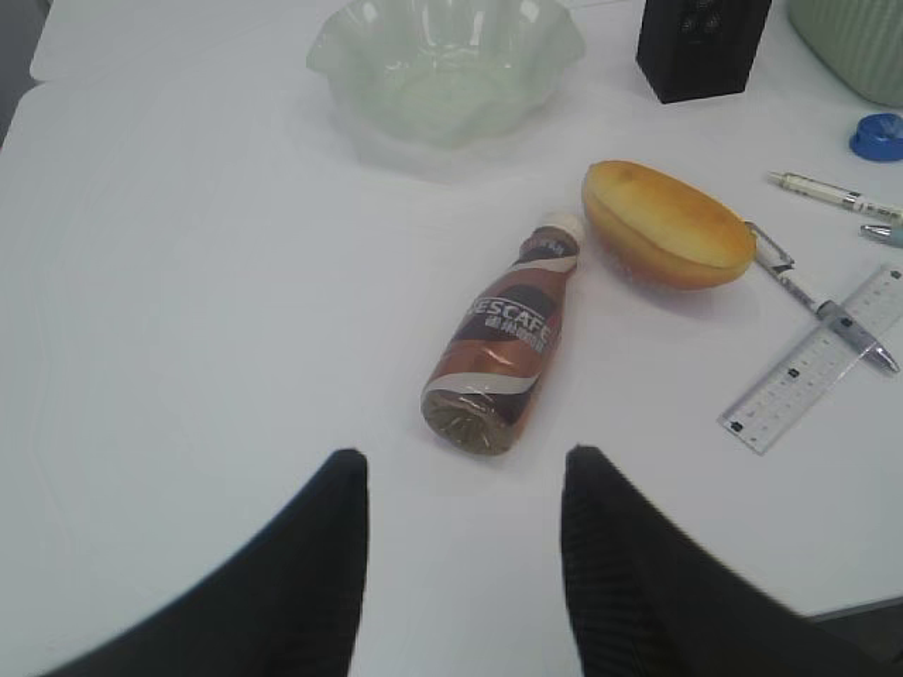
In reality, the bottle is 54 millimeters wide.
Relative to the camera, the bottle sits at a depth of 367 millimeters.
